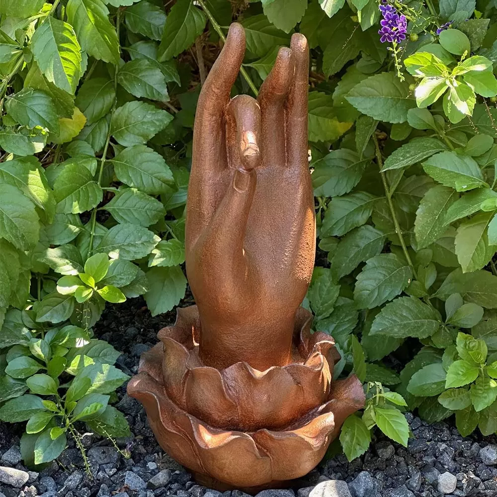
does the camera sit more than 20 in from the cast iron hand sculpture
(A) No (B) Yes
B
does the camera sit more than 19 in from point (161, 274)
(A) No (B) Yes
B
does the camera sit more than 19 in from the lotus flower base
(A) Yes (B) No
A
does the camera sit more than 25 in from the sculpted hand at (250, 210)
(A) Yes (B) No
A
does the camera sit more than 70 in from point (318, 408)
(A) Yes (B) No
B
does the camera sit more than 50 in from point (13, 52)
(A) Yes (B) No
B
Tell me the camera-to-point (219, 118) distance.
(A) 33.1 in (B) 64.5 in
A
